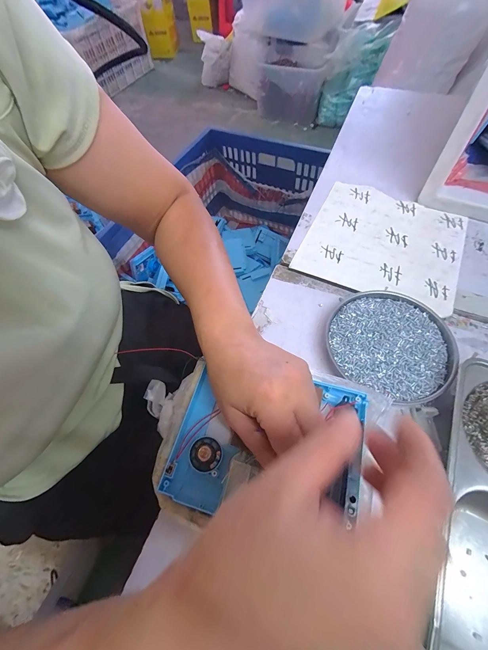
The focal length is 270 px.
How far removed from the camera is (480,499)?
237mm

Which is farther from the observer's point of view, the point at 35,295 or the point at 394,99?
the point at 394,99

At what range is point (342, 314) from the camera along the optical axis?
33.2 centimetres

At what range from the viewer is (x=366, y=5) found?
1.727 metres

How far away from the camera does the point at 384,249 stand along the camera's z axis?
39.6 centimetres

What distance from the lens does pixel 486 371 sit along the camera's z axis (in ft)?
0.871

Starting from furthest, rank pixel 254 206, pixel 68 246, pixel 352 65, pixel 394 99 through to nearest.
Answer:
1. pixel 352 65
2. pixel 254 206
3. pixel 394 99
4. pixel 68 246

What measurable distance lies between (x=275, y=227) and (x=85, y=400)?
124.6 cm

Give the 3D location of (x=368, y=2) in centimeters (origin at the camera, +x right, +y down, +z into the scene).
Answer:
(78.7, -204.2, 171.3)

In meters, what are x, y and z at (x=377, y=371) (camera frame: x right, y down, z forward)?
(0.146, 0.052, 0.297)

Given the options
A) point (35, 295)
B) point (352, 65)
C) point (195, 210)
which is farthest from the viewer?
point (352, 65)

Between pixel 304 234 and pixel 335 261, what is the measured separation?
0.071 m

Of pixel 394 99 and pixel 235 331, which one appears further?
pixel 394 99

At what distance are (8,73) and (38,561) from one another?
93.0 cm

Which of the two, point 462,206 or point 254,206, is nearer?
point 462,206

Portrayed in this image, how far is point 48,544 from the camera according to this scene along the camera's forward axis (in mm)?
666

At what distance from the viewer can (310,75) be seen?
5.685ft

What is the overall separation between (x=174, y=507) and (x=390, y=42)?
2236mm

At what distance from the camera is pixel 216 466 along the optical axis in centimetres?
24.1

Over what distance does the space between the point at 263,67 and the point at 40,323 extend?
7.919ft

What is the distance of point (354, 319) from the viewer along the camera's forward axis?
32.5cm

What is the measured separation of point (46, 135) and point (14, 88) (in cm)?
2.8

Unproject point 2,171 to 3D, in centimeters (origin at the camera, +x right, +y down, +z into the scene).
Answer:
(-13.7, -8.7, 15.4)
